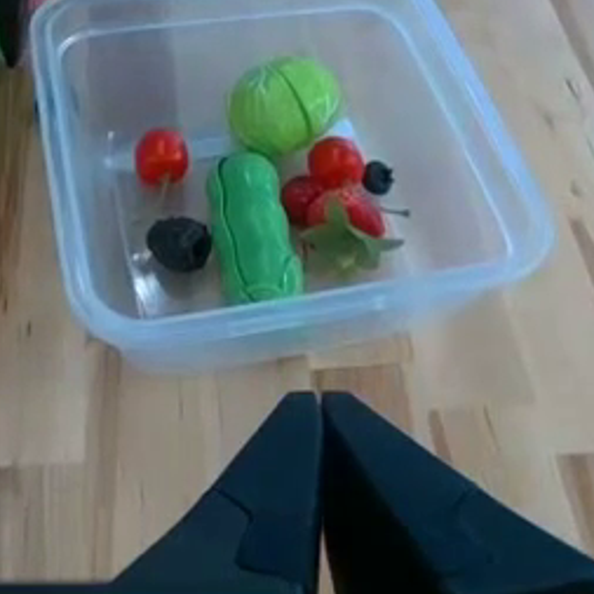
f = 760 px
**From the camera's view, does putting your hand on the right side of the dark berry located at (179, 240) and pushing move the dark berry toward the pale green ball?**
No.

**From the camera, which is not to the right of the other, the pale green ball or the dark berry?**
The dark berry.

